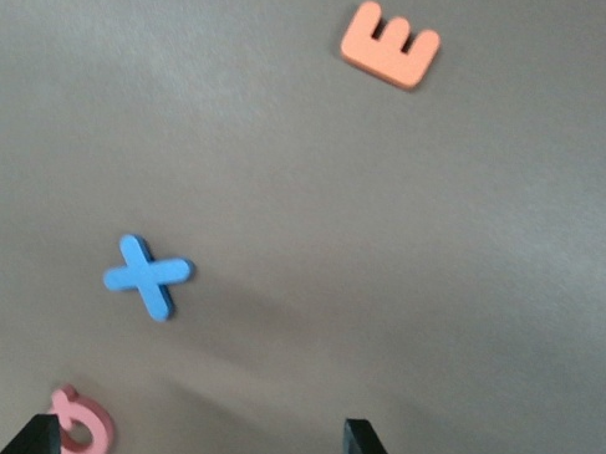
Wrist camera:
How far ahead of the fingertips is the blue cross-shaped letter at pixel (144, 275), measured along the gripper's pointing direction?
The fingertips would draw level with the blue cross-shaped letter at pixel (144, 275) after a forward move of 1.7 in.
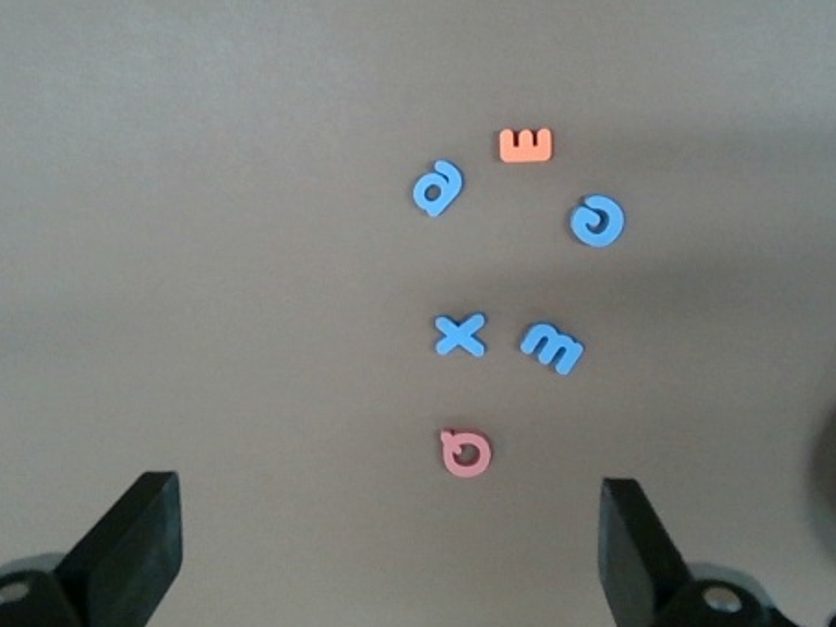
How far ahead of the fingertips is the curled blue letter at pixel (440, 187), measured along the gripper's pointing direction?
The fingertips would draw level with the curled blue letter at pixel (440, 187) after a forward move of 11.8 in.
